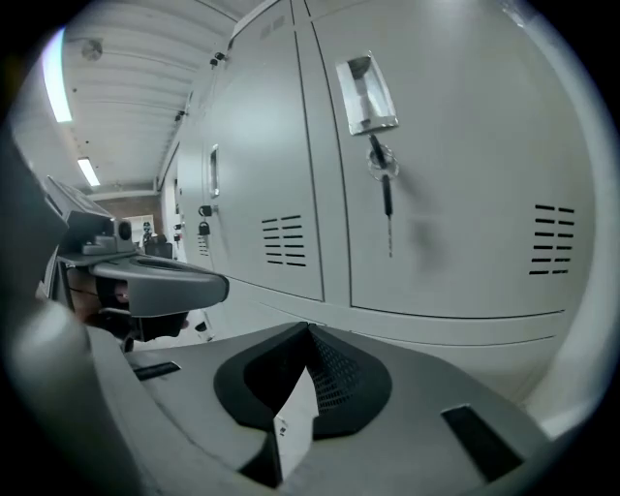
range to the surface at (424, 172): 3 inches
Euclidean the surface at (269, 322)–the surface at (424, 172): 11 inches
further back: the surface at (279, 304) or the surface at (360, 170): the surface at (279, 304)
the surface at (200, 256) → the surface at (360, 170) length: 17 inches
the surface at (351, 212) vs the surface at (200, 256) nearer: the surface at (351, 212)
